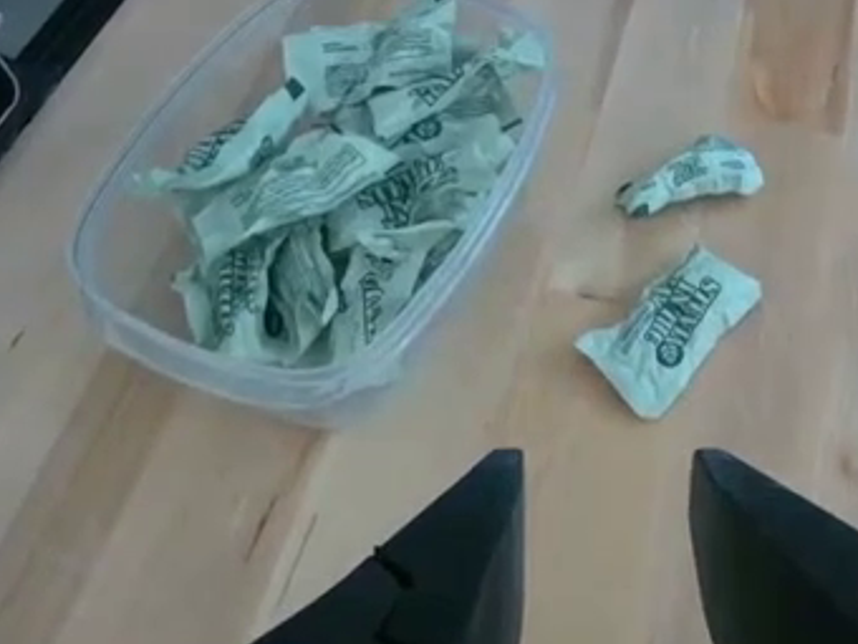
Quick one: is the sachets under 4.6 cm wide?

Yes

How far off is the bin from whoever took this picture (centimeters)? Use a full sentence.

The photo places the bin at a depth of 22.8 cm.

